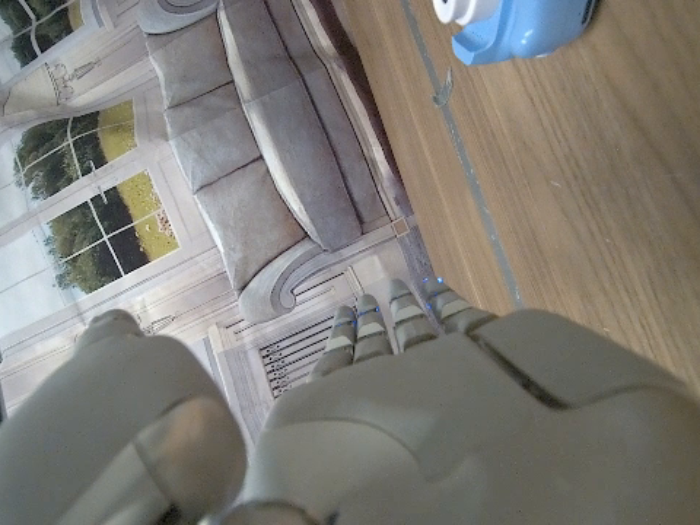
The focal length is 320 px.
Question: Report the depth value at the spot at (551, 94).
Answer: 19 centimeters from the camera.

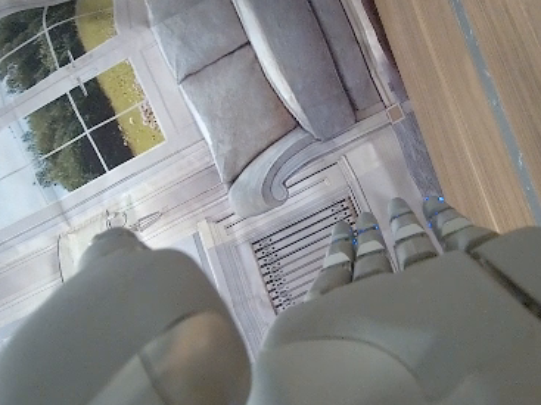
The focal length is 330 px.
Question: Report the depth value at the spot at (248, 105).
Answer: 60 centimeters from the camera.

